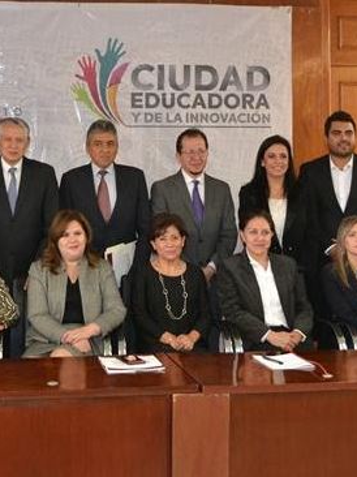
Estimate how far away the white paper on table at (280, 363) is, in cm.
272.3
